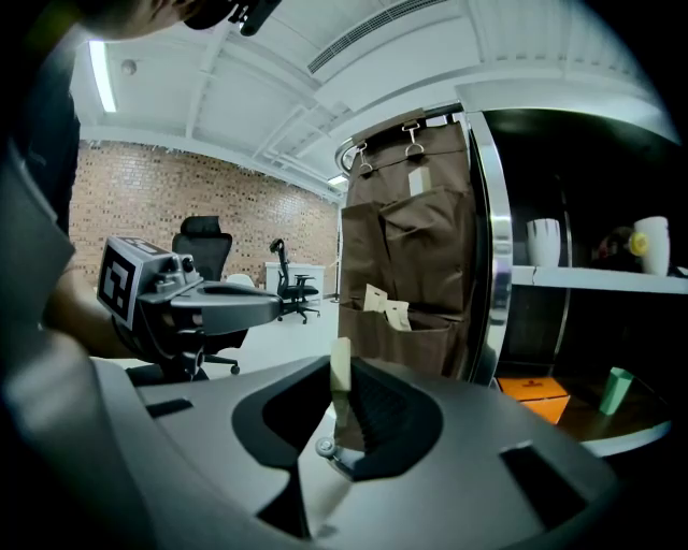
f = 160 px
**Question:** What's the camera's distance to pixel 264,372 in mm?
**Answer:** 71 millimeters.

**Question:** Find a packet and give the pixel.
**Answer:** 341,377

